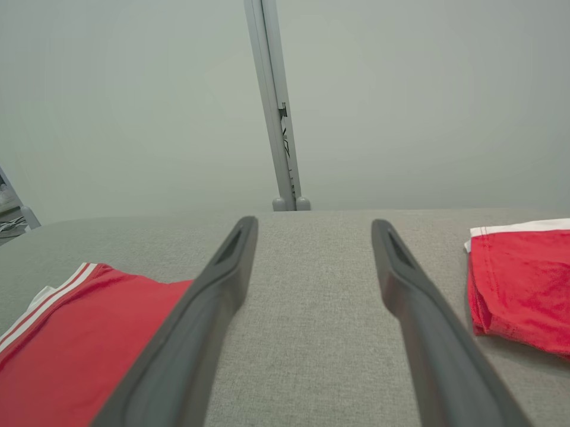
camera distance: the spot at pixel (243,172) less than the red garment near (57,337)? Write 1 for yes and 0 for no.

0

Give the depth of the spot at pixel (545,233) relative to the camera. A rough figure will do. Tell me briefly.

Roughly 276 mm from the viewpoint.

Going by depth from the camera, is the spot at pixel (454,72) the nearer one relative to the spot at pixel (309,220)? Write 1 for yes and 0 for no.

0

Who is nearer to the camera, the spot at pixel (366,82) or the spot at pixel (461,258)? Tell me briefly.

Going with the spot at pixel (461,258).

